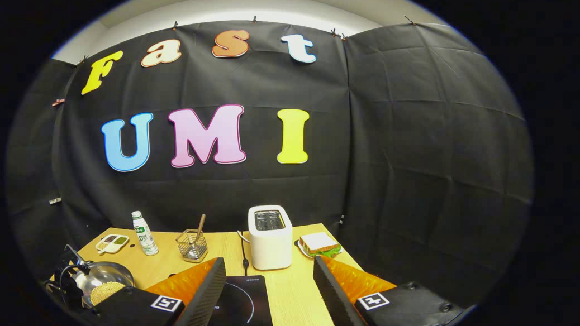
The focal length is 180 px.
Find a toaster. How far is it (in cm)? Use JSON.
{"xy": [270, 236], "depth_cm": 47.9}
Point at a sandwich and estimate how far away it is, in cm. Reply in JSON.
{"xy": [321, 244], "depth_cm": 56.6}
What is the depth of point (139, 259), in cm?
52.0
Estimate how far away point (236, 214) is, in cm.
95.6
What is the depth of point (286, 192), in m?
0.990
